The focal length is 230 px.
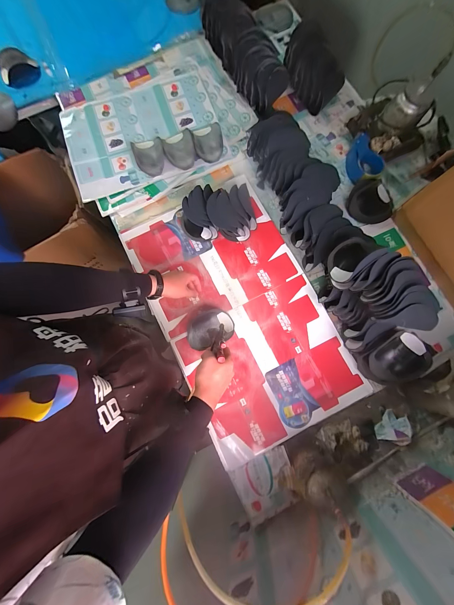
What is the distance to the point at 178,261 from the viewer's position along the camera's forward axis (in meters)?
0.738

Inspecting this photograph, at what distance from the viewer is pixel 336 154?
83.7cm

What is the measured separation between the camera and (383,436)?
63.3 cm

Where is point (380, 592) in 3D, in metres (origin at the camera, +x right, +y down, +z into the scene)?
(0.263, 0.495, 0.391)

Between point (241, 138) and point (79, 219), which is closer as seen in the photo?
point (241, 138)

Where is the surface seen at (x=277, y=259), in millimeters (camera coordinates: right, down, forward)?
(164, -139, 738)

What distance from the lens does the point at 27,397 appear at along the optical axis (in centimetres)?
22.4

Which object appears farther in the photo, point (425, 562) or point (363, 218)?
point (363, 218)

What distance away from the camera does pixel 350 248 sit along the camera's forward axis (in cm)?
59.9

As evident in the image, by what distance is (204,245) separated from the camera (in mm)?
747

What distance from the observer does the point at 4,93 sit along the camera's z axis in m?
0.906

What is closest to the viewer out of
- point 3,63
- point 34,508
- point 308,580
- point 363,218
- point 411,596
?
point 34,508

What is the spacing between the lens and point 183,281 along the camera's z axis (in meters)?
0.588

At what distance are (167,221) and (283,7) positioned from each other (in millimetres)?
1074

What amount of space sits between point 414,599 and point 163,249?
35.42 inches

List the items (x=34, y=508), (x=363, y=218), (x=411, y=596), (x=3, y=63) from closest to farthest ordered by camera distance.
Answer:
(x=34, y=508)
(x=411, y=596)
(x=363, y=218)
(x=3, y=63)

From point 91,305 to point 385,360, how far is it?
0.735 m

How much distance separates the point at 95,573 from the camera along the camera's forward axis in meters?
0.228

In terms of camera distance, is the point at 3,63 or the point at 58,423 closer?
the point at 58,423

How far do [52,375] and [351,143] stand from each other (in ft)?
3.475

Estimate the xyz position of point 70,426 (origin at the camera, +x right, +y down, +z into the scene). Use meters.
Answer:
(-0.168, 0.134, 0.247)

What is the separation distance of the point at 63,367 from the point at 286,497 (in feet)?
2.197

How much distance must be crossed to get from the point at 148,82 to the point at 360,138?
82.9 centimetres
